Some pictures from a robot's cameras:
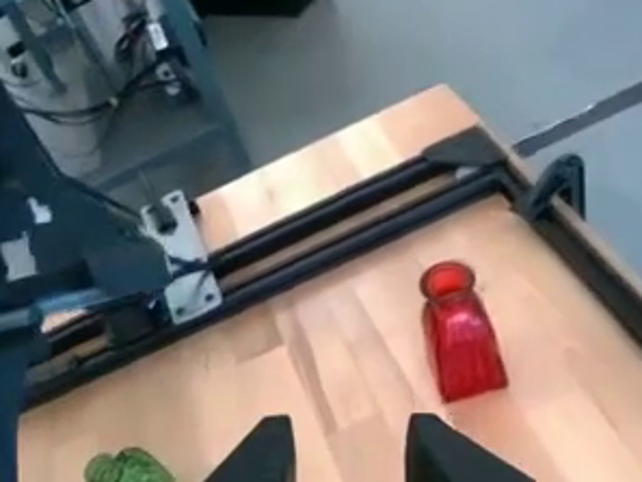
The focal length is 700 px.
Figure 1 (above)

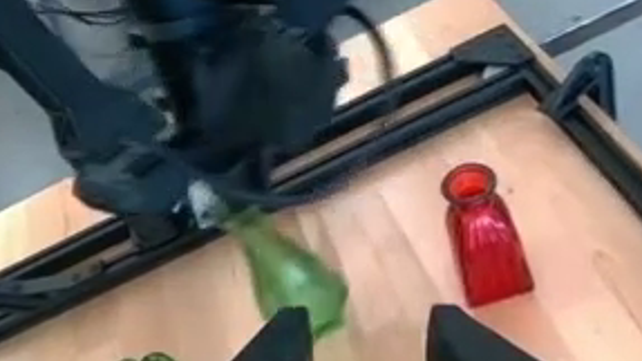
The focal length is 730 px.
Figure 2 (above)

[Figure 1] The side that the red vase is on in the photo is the right.
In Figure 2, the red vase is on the right.
